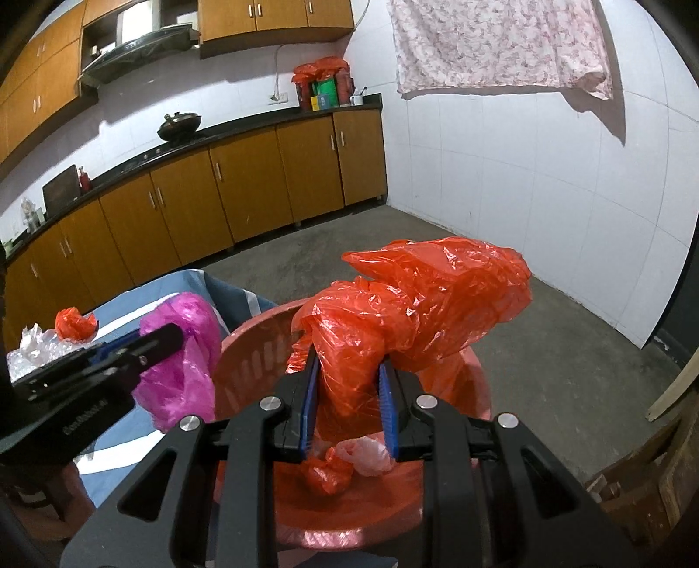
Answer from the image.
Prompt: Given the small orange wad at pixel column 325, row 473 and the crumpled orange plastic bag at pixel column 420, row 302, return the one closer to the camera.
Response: the crumpled orange plastic bag

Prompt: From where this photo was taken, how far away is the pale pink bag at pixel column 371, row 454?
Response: approx. 22.5 cm

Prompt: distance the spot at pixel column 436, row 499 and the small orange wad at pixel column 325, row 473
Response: approx. 22.4 cm

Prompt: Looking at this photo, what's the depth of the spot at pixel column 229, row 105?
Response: approx. 154.8 cm

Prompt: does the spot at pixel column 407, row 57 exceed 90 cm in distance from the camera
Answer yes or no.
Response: yes

